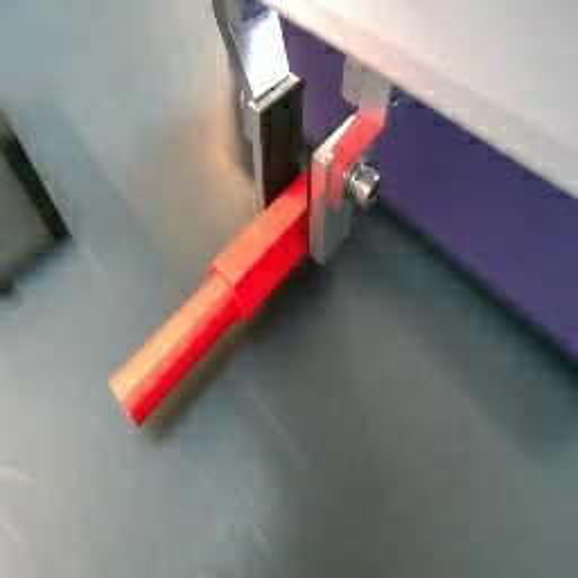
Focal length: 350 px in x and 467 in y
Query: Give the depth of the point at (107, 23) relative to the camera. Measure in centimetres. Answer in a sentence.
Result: The point at (107, 23) sits 26.3 centimeters from the camera.
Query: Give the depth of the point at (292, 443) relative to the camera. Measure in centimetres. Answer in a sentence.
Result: The point at (292, 443) sits 12.6 centimeters from the camera.
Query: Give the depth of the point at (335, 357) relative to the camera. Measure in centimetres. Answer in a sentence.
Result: The point at (335, 357) sits 14.0 centimeters from the camera.
